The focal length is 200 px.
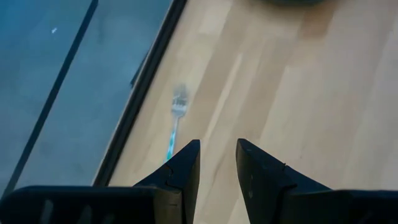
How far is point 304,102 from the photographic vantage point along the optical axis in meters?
0.35

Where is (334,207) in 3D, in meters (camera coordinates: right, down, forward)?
(0.026, 0.018, 0.039)

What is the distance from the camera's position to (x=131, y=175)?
1.275 ft

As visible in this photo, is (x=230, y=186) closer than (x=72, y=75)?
Yes

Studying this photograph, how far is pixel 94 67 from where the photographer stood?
56.84 inches

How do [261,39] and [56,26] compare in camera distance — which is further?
[56,26]

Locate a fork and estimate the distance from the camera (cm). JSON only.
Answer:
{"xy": [177, 115], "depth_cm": 39.3}

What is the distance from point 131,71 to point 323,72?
4.093 feet

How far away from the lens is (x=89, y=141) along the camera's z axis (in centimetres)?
134.8

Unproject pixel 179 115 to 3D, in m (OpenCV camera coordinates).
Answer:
(-0.040, 0.001, 0.392)

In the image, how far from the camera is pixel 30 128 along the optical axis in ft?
4.88

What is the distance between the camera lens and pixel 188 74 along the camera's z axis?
405mm

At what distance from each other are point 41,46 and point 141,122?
174.2 centimetres

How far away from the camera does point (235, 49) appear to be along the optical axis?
39.4 centimetres

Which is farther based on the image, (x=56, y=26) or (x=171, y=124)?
(x=56, y=26)

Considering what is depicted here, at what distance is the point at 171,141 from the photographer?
38.5cm

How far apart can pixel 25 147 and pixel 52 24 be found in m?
0.99

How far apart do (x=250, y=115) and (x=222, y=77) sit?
0.296 ft
